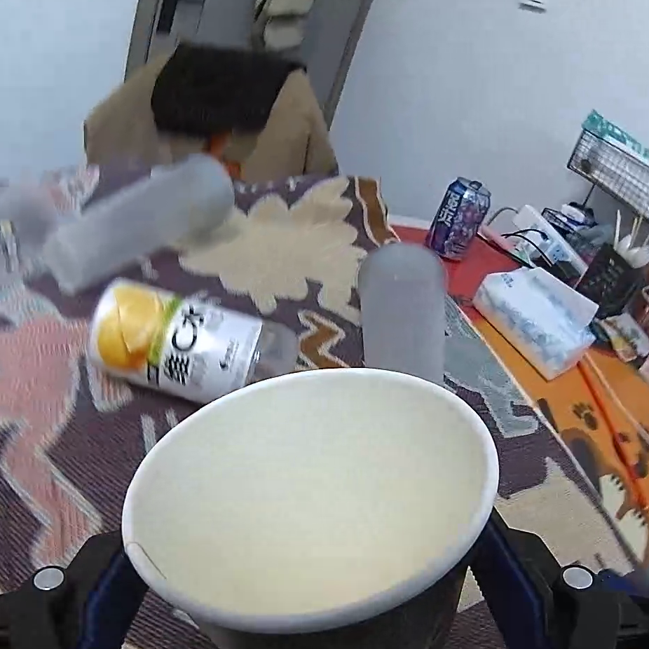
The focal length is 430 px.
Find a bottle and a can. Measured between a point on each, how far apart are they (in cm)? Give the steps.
Bottle: at (158, 338), depth ~ 24.6 cm
Can: at (465, 202), depth ~ 52.2 cm
Offset across the image ~ 36.8 cm
Depth offset = 52.2 - 24.6 = 27.6 cm
Total distance = sqrt(offset across the image**2 + depth offset**2) = sqrt(36.8**2 + 27.6**2) = 46.0 cm
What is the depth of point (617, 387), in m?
0.493
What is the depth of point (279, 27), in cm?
116.3
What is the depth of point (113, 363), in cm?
25.1
